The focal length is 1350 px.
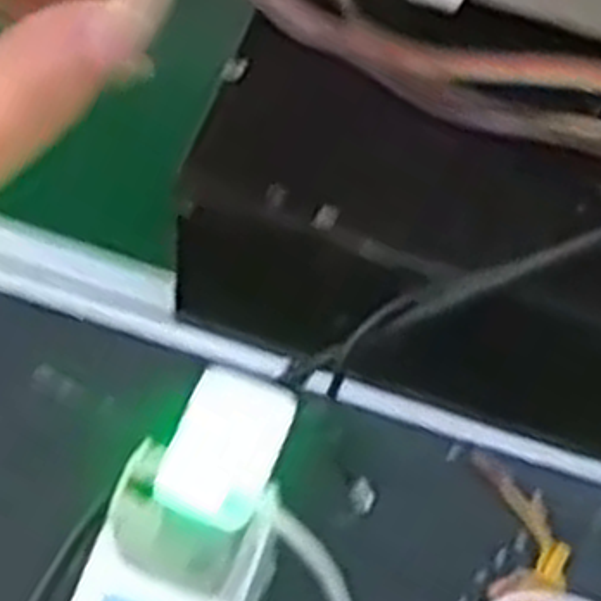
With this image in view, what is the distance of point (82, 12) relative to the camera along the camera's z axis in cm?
24.1

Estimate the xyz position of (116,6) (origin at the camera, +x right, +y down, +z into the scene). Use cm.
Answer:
(-3.3, -5.2, 24.3)

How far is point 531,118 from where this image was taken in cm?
43.9

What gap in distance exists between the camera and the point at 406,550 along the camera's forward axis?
46.7 centimetres

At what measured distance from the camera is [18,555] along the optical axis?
0.435 meters

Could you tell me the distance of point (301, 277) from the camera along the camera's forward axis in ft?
1.509

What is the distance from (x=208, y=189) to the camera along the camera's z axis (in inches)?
17.41

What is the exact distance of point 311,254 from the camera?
1.496ft

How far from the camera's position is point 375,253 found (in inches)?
16.70

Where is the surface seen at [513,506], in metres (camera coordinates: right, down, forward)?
(0.073, 0.071, 0.470)

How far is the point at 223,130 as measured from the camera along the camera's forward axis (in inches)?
17.54
